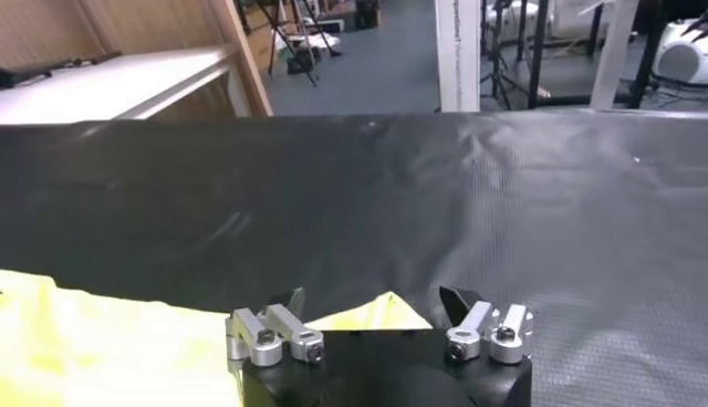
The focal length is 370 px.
Need to know how much deeper the surface at (x=47, y=49) is than the surface at (x=37, y=197). about 123.9 cm
Of the two, the surface at (x=87, y=341) and the surface at (x=537, y=86), which is closest to the camera? the surface at (x=87, y=341)
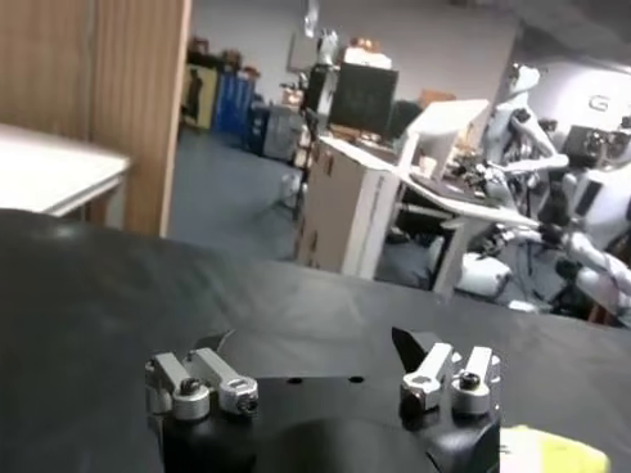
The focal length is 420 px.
Need to know how much deeper the surface at (x=207, y=62) is than the surface at (x=497, y=251). about 417.2 cm
Of the two, the surface at (x=157, y=72) and the surface at (x=238, y=122), which is closest to the camera? the surface at (x=157, y=72)
